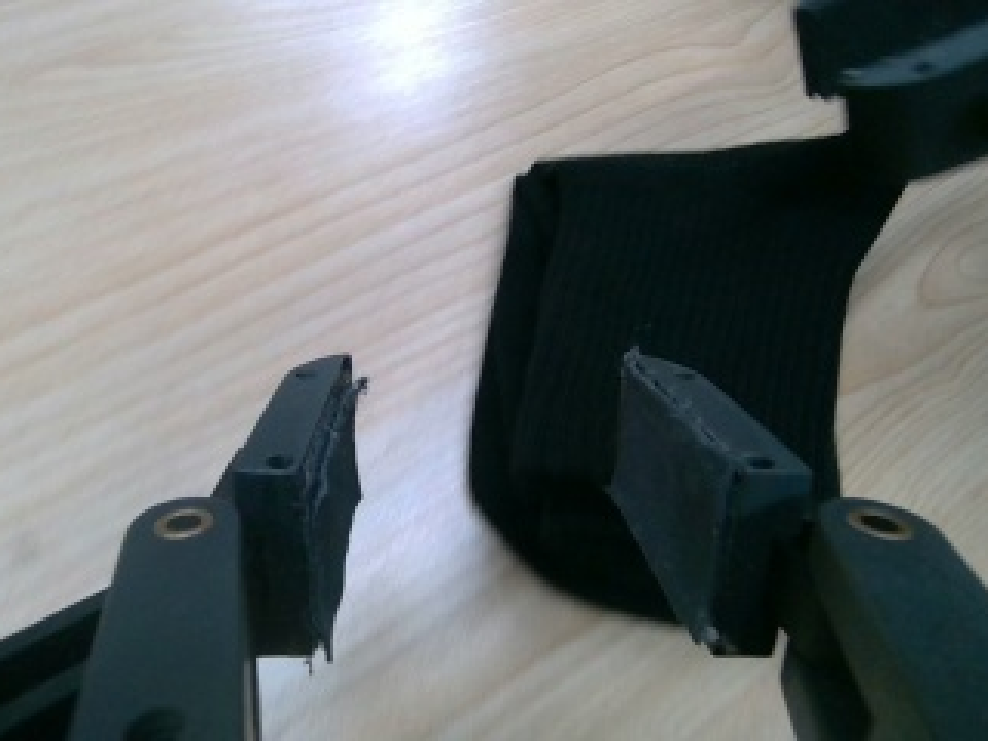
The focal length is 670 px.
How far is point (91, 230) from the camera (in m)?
0.199
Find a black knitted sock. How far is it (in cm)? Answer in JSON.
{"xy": [683, 254], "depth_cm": 19.7}
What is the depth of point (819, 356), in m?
0.185
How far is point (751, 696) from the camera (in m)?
0.141
